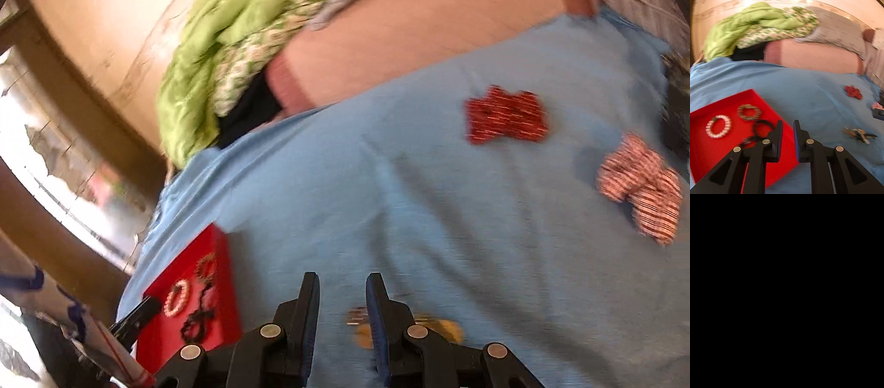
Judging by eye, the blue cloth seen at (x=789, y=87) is 37.1 cm from the camera.
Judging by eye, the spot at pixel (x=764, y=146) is 6.9 cm from the camera.
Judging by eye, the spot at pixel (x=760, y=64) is 50.2 cm from the camera.
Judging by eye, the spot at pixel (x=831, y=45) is 56.1 cm from the camera.
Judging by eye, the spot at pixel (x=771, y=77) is 42.8 cm from the camera.
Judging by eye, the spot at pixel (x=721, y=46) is 42.5 cm from the camera.
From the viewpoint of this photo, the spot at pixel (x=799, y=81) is 42.1 cm away.
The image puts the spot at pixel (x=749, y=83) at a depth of 36.5 cm.
